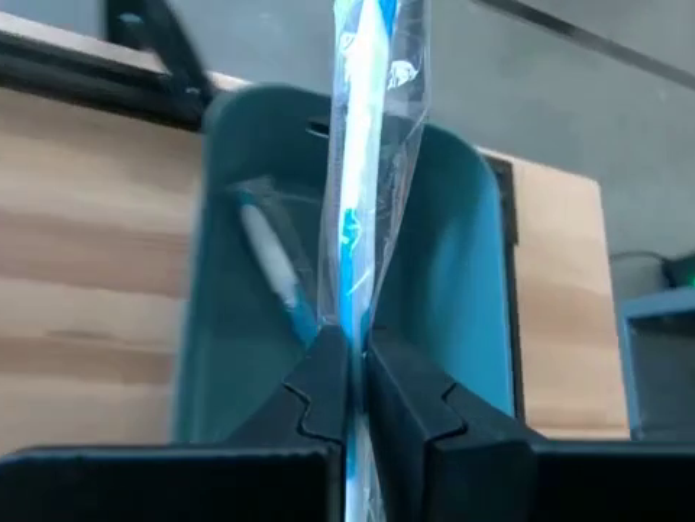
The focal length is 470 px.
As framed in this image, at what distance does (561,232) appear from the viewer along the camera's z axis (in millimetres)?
373

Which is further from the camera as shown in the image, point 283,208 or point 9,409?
point 283,208

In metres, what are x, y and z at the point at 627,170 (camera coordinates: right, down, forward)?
(1.120, -0.364, 1.947)

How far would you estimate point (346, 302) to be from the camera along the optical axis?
110mm

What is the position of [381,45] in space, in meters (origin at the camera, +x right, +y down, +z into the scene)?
(0.008, -0.054, 0.119)

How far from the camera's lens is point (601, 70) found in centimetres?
209.1

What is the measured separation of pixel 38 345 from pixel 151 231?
0.251 feet

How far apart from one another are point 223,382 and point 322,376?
0.18m

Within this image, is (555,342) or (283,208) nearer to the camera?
(283,208)

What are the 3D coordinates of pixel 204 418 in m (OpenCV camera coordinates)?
(-0.071, 0.078, 0.229)

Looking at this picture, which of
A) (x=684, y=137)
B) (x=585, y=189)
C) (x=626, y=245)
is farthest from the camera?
(x=684, y=137)

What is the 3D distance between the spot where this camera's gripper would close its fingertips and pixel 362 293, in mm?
11

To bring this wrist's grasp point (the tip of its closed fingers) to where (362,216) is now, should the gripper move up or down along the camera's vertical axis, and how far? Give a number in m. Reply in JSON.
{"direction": "up", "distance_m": 0.029}

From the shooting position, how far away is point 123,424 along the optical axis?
0.21m

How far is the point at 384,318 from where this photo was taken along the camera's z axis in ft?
0.93

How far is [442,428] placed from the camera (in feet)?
0.20

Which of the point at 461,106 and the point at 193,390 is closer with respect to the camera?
the point at 193,390

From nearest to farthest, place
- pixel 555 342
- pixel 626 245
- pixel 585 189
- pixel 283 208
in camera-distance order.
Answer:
pixel 283 208, pixel 555 342, pixel 585 189, pixel 626 245

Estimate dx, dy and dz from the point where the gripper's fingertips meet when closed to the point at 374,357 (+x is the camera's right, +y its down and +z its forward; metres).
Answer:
(0.002, -0.001, -0.024)

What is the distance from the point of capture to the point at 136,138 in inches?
9.93

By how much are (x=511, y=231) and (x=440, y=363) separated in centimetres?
13.8

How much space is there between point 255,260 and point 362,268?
160 millimetres

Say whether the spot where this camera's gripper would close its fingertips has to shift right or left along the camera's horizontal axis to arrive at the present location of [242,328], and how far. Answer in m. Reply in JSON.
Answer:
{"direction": "left", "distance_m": 0.060}

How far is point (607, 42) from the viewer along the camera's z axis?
2164mm

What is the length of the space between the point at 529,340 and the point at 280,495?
0.33m

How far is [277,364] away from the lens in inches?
9.94

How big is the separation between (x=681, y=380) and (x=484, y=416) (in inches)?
65.52
